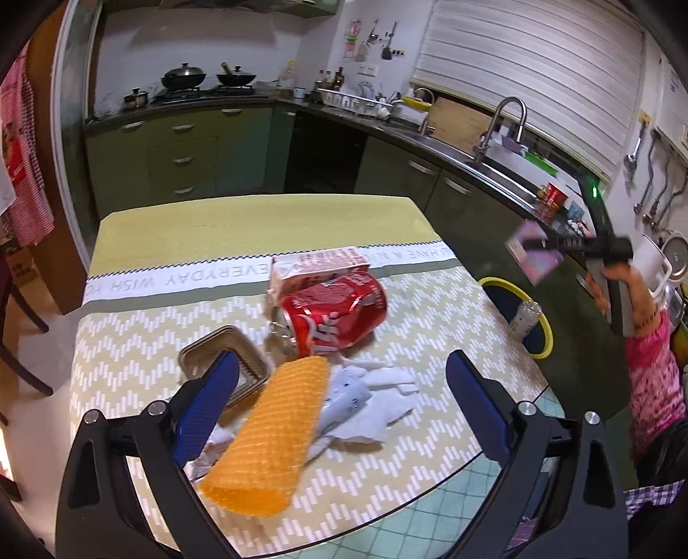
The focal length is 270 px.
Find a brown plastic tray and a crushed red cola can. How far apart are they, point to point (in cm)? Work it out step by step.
Brown plastic tray: at (197, 357), depth ≈ 21.3 cm
Crushed red cola can: at (326, 317), depth ≈ 23.2 cm
Offset across the image ≈ 12.7 cm
Depth offset = 23.2 − 21.3 = 1.9 cm
Straight-line distance = √(offset across the image² + depth offset²) = √(12.7² + 1.9²) = 12.8 cm
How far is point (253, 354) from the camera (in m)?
0.228
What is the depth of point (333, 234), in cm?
43.2
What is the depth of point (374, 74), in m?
1.438
